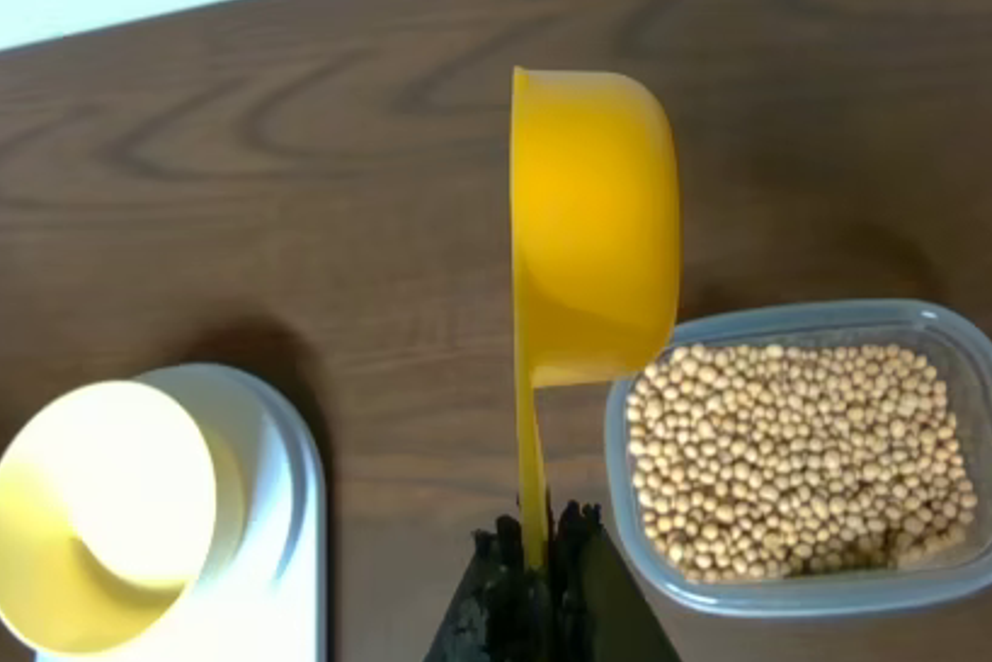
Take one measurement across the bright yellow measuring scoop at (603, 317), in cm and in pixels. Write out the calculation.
Physical span ~ 2.2 cm
Endpoints: (515, 317), (673, 317)
Span in pixels = 673 - 515 = 158 px
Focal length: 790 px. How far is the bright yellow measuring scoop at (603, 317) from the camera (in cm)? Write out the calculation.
Distance from the camera = focal length * physical span / span in pixels = 790 * 2.2 / 158 = 11.0 cm
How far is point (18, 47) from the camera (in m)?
0.556
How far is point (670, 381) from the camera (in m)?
0.332
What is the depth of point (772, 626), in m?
0.360
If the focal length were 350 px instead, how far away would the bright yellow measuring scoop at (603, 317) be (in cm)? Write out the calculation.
Distance from the camera = focal length * physical span / span in pixels = 350 * 2.2 / 158 = 4.9 cm
